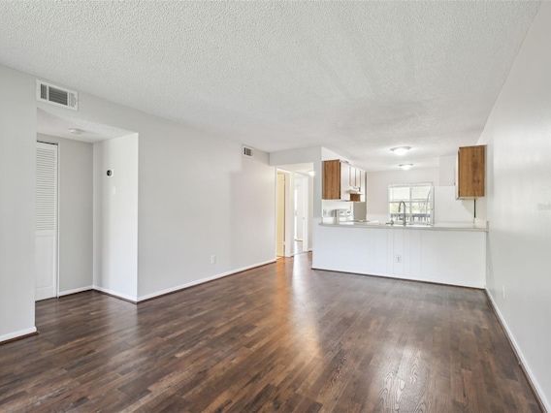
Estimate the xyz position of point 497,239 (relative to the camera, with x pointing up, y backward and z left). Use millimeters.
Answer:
(-395, -3507, -2613)

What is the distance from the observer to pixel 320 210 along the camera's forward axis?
5.96 metres

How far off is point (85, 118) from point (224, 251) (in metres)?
3.06

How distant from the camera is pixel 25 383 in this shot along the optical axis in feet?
6.49

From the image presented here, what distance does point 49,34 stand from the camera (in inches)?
83.5

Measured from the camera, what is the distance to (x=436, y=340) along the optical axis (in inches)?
110

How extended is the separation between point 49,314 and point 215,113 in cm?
327

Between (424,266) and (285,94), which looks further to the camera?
(424,266)

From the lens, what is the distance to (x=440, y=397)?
1953mm

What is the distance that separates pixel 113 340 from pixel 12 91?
8.46 ft

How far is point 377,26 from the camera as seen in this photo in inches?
83.4

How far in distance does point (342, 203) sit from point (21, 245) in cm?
629

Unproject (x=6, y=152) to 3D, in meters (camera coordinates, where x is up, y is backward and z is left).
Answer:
(0.51, -2.56, 2.54)

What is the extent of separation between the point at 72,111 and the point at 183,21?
1951mm

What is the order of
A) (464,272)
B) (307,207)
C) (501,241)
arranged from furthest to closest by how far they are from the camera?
(307,207) → (464,272) → (501,241)

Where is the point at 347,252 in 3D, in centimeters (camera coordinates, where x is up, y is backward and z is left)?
(-91, -575, -142)

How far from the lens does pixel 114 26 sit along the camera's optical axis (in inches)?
80.7

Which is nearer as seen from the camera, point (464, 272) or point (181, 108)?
point (181, 108)

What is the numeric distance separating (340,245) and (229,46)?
4.41 m

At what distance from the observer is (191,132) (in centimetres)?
459

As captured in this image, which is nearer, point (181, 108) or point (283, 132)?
point (181, 108)

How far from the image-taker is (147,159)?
3889mm

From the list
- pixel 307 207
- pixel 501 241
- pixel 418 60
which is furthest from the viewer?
pixel 307 207
